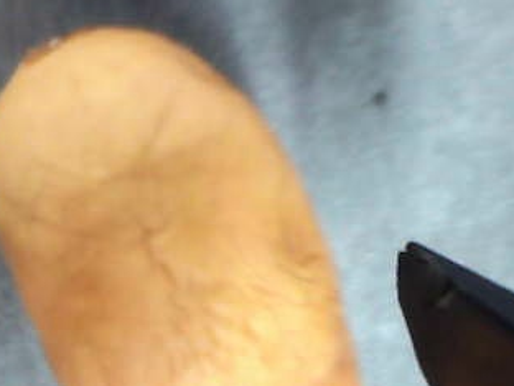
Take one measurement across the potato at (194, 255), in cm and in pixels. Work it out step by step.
True size ≈ 5.4 cm
Endpoints: (34, 324), (311, 205)
Size in pixels = √((311 − 34)² + (324 − 205)²) = 301 px
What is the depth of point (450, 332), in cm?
11.4
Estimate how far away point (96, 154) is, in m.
0.120
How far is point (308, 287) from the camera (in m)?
0.130
